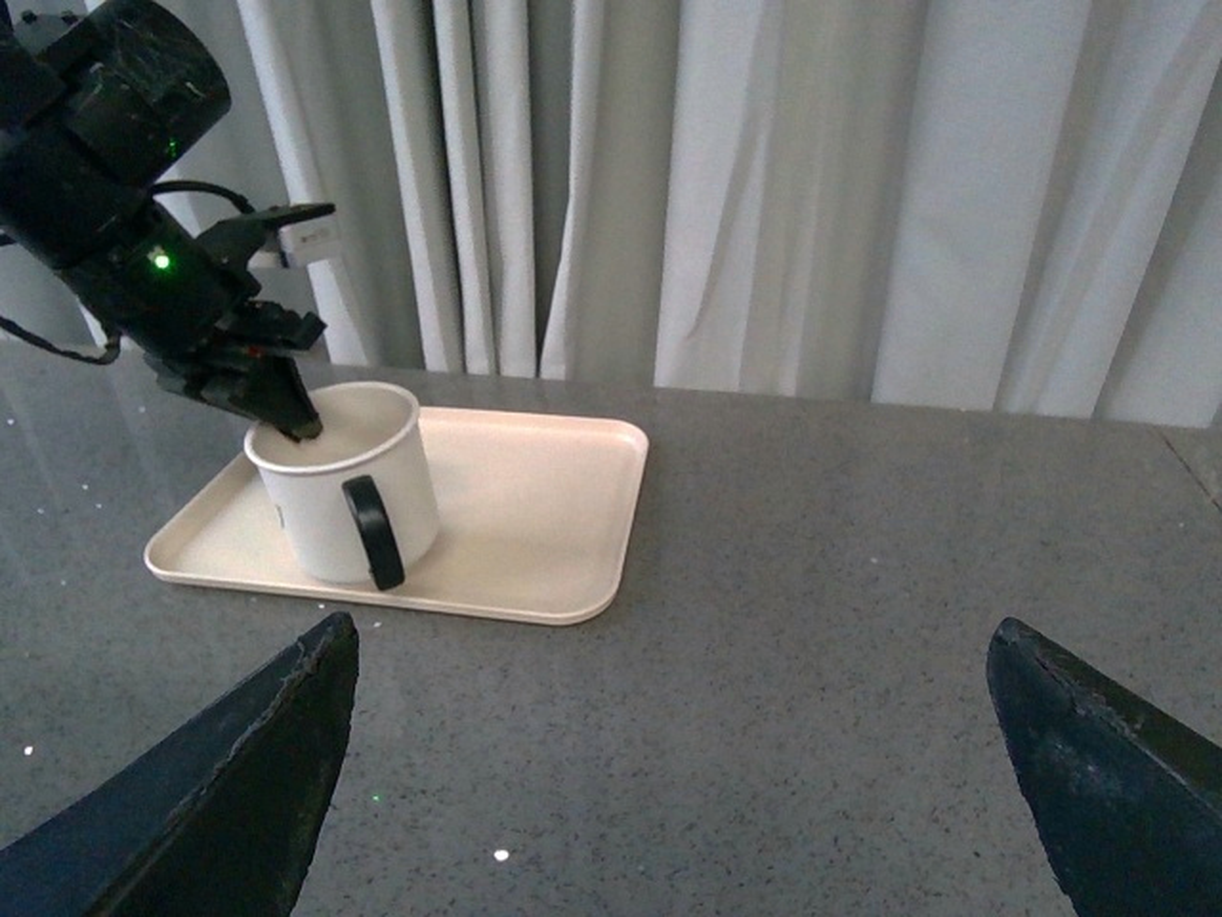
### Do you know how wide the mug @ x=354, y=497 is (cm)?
Something like 9.2 cm.

